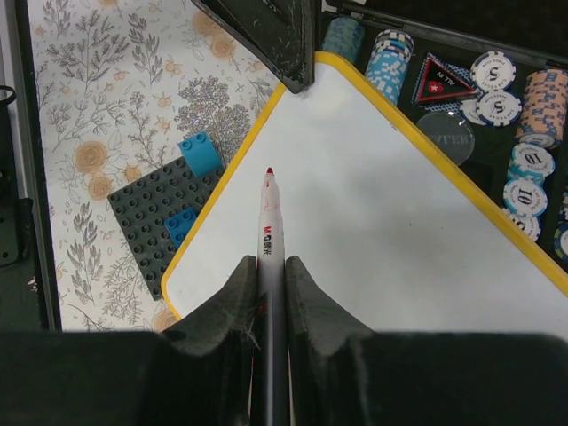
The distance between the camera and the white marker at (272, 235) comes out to 145 mm.
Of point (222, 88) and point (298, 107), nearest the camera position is point (298, 107).
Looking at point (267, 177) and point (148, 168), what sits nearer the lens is point (267, 177).
